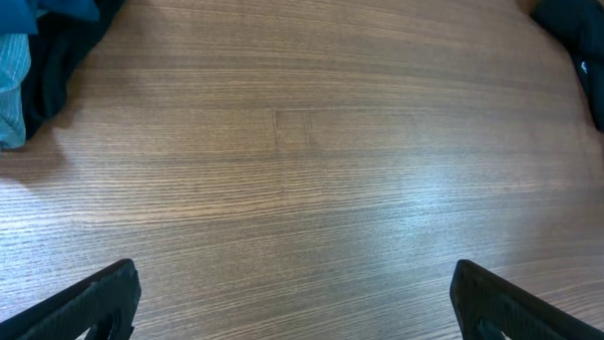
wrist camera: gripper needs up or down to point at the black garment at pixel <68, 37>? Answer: up
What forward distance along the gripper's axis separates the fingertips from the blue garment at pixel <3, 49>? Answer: 141 mm
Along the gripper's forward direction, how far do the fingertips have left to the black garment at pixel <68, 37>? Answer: 187 mm
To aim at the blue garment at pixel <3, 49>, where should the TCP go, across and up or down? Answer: left 184 mm, up 47 mm
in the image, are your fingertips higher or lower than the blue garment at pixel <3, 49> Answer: lower
